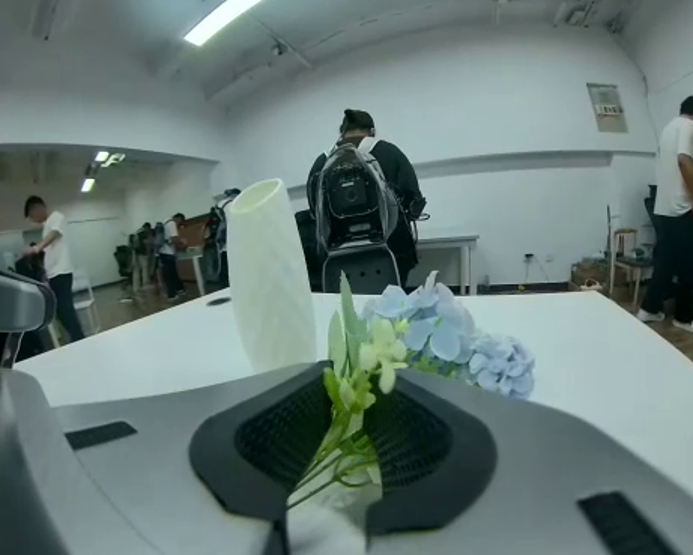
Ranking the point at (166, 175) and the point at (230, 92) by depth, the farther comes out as the point at (166, 175).
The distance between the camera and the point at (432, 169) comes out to 2.2 meters.
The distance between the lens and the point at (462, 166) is 2.0 meters.
